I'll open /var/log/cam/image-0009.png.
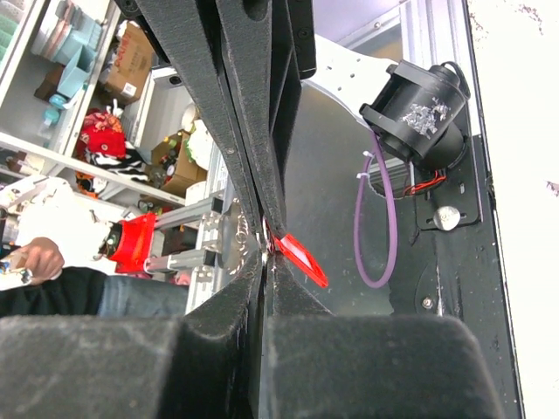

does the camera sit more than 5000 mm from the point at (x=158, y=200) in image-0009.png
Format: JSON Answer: {"estimate": false}
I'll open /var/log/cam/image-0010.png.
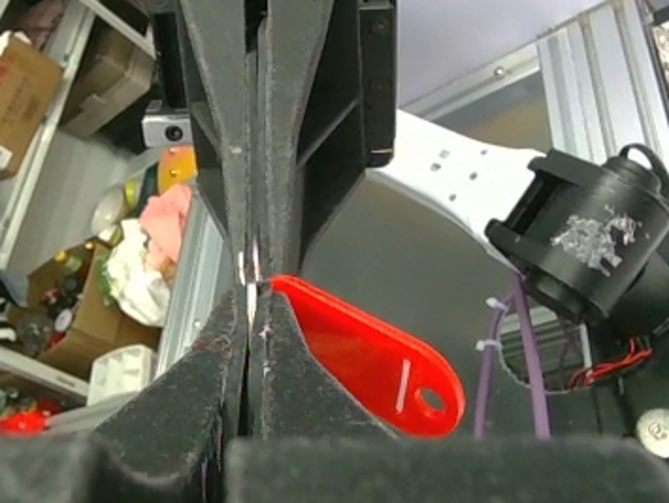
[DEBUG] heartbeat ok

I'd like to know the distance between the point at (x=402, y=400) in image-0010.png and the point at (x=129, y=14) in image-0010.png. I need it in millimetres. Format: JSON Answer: {"estimate_mm": 2650}
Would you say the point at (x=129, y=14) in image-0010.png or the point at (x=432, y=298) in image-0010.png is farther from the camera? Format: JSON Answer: {"estimate": "point at (x=129, y=14) in image-0010.png"}
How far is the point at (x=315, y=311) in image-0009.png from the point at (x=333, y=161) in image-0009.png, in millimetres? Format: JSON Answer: {"estimate_mm": 494}
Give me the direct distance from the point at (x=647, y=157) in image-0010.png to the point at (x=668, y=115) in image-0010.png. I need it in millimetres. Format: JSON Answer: {"estimate_mm": 80}
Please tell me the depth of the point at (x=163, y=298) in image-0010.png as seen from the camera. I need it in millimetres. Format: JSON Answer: {"estimate_mm": 1997}
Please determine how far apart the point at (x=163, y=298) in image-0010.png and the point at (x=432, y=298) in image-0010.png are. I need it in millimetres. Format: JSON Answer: {"estimate_mm": 1473}
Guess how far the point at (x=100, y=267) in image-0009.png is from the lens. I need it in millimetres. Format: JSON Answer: {"estimate_mm": 1086}
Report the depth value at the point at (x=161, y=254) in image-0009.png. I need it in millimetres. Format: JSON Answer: {"estimate_mm": 881}
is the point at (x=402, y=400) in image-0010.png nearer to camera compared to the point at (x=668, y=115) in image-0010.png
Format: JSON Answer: {"estimate": true}
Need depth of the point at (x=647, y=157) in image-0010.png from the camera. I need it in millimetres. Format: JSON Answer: {"estimate_mm": 506}
